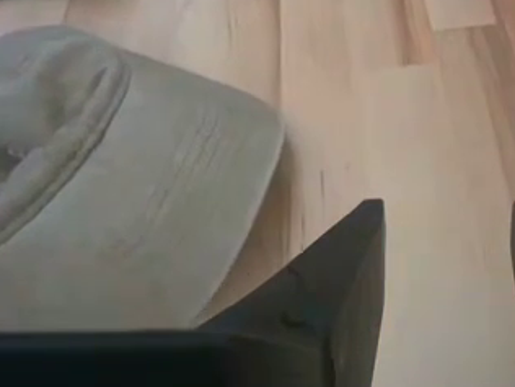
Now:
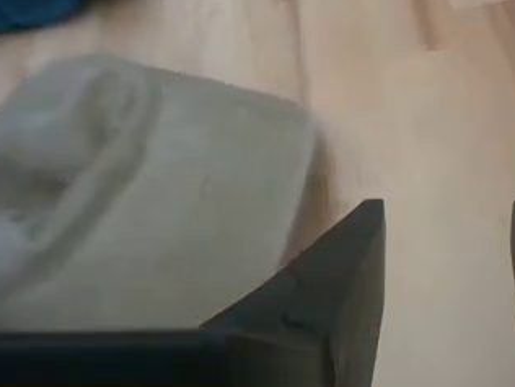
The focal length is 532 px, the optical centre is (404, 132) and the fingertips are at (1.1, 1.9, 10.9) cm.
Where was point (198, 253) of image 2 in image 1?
[151, 245]
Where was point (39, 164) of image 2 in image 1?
out of view
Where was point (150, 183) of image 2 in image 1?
[108, 167]
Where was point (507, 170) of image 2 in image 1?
[470, 188]
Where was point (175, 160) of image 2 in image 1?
[136, 146]
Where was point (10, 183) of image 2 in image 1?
out of view
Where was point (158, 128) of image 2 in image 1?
[122, 111]
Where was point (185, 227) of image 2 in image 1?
[141, 216]
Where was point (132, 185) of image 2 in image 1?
[88, 167]
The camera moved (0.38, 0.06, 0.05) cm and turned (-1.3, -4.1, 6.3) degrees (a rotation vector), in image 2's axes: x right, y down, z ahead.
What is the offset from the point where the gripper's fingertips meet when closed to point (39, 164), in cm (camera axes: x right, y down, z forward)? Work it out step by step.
Match in image 1: out of view, so can't triangulate
Depth by eye: about 25.1 cm
Right of the camera: about -17.4 cm
Down from the camera: about 1.5 cm
Offset = (right, down, depth) - fingertips = (-17.4, 1.5, 25.1) - (1.1, 1.9, 10.9) = (-18.5, -0.4, 14.2) cm
Between the fingers? no
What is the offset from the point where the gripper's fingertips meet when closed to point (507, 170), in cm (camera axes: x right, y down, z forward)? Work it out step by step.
Match in image 1: (470, 188)
Lens distortion: small
With the camera's turn undone = (470, 188) rotated by (1.3, 4.1, -6.3) degrees = (514, 167)
Shift in x = 514 - 507 = 7 px, too small to triangulate
Depth by eye: about 25.8 cm
Right of the camera = (x - centre x) * depth / focal length = (507 - 404) * 25.8 / 532 = 5.0 cm
Down from the camera = (y - centre y) * depth / focal length = (170 - 132) * 25.8 / 532 = 1.8 cm
Offset = (right, down, depth) - fingertips = (5.0, 1.8, 25.8) - (1.1, 1.9, 10.9) = (3.9, -0.1, 14.9) cm
Between the fingers? no
